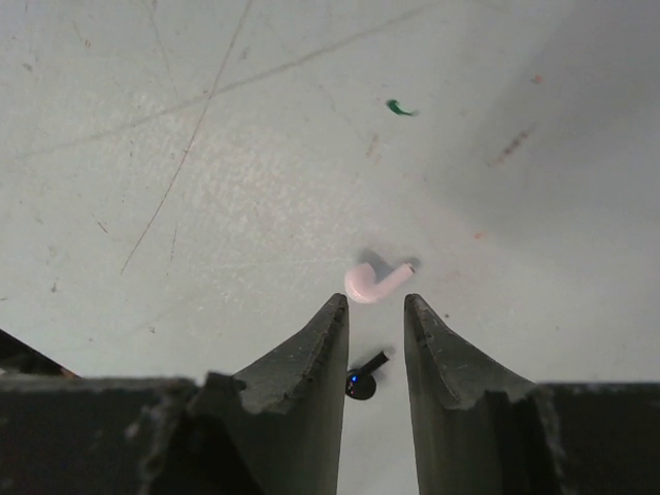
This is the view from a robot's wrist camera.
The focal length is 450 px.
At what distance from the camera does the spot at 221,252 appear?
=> Approximately 8.8 in
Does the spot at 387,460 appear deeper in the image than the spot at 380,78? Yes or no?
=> Yes
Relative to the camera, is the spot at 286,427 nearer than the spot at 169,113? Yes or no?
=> Yes
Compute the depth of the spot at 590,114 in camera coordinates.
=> Approximately 6.1 in
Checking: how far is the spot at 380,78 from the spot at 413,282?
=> Approximately 3.5 in
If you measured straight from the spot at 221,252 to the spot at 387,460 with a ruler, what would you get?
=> Approximately 6.2 in
